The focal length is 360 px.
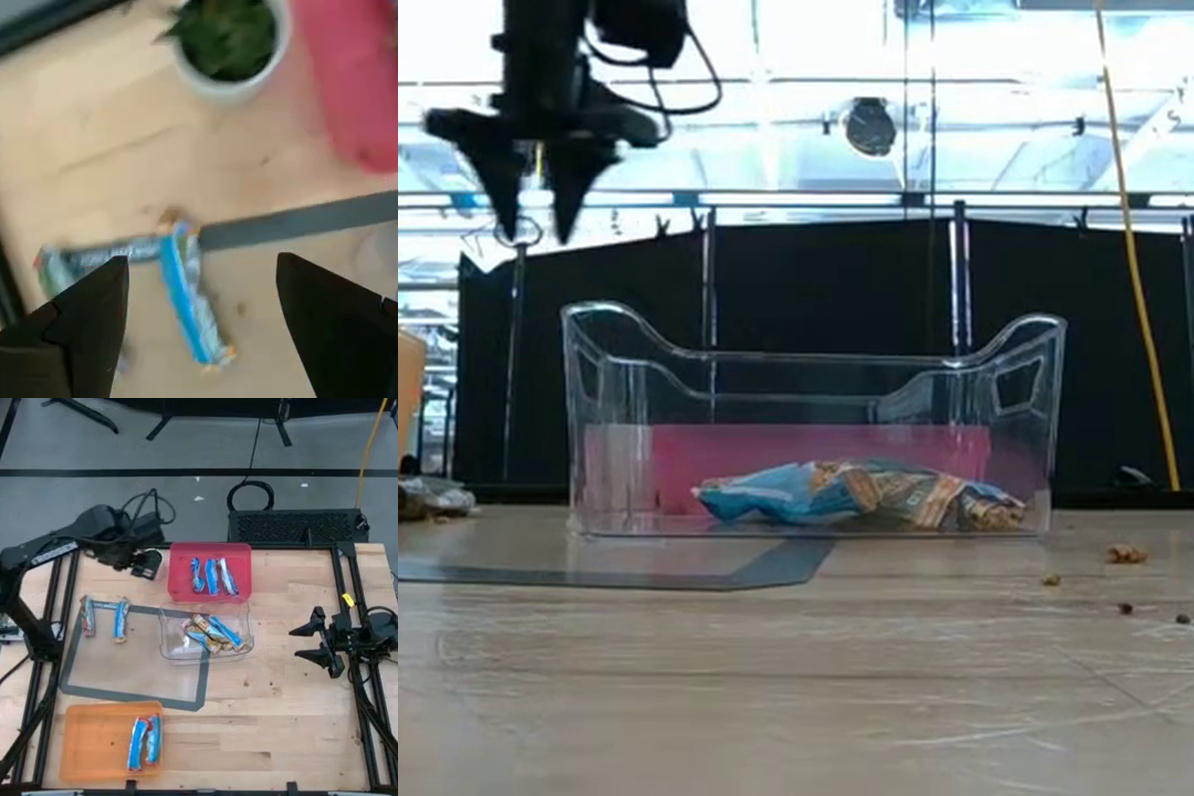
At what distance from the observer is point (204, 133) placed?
30.3cm

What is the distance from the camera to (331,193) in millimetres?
301

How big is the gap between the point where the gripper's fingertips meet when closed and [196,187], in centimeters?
20.1

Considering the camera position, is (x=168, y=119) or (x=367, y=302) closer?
(x=367, y=302)

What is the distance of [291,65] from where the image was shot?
293 millimetres

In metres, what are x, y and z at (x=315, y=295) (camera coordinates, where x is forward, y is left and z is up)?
(0.084, -0.027, -0.022)

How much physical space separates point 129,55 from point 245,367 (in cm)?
29.3

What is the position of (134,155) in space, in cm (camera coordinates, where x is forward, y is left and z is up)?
(31.0, 5.7, 3.8)

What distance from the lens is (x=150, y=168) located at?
31.0 centimetres

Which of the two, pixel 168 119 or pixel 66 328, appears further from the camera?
pixel 168 119

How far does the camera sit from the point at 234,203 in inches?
12.12

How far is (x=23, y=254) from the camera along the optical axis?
328 millimetres

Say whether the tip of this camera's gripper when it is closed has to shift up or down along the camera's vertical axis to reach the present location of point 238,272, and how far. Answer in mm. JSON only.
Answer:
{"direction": "down", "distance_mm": 44}

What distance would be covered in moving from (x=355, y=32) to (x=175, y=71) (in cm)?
14.2

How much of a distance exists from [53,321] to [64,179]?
275mm

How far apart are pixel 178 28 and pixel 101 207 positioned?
0.170 metres

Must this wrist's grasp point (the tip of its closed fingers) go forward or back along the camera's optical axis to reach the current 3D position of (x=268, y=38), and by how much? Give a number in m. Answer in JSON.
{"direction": "forward", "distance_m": 0.112}

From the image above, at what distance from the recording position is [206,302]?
11.87 inches

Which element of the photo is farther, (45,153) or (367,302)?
(45,153)

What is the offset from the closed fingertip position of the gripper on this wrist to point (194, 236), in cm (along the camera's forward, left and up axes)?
(19.7, 0.4, -1.1)

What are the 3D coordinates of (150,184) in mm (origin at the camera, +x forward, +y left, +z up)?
(312, 43, 13)

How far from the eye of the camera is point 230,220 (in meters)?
0.310

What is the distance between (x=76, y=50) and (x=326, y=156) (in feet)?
0.751

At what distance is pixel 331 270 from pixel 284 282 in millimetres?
228

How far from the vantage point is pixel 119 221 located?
317 mm
